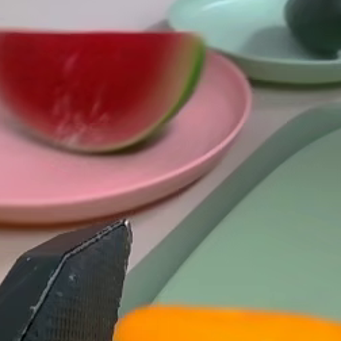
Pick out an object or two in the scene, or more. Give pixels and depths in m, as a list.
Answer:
- dark green avocado [325, 12]: 0.370 m

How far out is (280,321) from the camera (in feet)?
0.41

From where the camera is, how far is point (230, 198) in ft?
0.85

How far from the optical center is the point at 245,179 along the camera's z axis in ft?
0.90

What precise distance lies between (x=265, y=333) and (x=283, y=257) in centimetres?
10.1

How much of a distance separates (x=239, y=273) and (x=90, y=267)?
0.14 m

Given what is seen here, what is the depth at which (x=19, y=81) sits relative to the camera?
1.023 ft

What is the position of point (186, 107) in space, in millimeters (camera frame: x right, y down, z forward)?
(10, -38, 334)

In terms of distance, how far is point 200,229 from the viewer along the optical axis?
24.3cm

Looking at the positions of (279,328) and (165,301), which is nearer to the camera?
(279,328)

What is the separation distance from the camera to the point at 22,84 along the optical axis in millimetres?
311

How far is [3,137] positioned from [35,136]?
17mm

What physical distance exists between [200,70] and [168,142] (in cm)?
4.7

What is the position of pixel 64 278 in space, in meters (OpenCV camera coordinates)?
(-0.014, 0.015, 0.075)

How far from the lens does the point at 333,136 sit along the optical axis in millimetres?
299

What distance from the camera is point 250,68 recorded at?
0.36 m

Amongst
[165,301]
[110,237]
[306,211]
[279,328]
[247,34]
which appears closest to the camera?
[110,237]

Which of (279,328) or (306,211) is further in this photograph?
(306,211)
